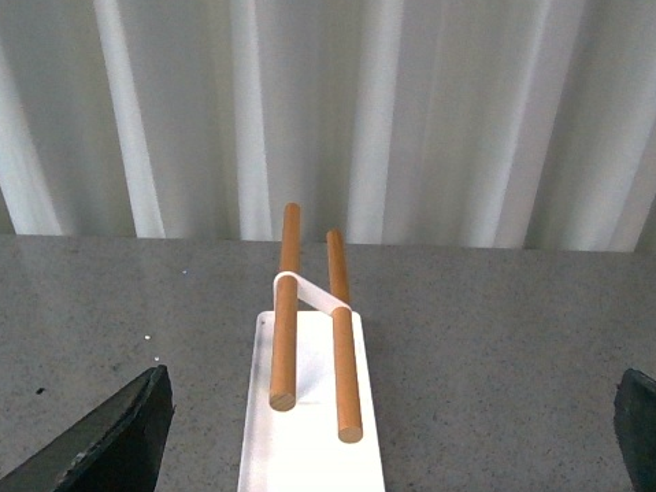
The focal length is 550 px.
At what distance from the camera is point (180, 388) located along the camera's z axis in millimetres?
483

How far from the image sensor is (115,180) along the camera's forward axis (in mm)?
735

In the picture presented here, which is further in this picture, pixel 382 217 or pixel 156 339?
pixel 382 217

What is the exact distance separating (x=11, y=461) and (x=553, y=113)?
2.133 ft

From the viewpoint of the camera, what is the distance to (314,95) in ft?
2.156

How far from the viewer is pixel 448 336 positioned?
564mm

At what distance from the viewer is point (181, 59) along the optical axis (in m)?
0.638

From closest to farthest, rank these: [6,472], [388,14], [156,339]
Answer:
1. [6,472]
2. [156,339]
3. [388,14]

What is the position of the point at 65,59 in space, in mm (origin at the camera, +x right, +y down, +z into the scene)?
(-307, -217, 652)

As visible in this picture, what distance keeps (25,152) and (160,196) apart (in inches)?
6.46

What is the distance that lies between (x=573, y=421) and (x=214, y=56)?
0.541m

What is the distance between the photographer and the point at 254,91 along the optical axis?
24.66 inches

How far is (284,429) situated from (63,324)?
0.277 meters

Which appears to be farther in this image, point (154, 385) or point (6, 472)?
point (6, 472)

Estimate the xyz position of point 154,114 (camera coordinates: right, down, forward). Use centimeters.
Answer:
(-20.0, -15.1, 64.1)

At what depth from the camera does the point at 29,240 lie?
0.722m

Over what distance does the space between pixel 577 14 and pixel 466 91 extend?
139 mm

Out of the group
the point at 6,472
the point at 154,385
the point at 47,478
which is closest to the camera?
the point at 47,478

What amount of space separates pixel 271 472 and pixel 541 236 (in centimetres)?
55.3

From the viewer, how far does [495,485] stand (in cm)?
39.9

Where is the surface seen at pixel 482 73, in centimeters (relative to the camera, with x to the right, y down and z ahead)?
(18.3, -20.3, 65.2)

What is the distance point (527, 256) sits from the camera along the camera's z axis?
2.387ft

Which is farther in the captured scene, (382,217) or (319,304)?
(382,217)
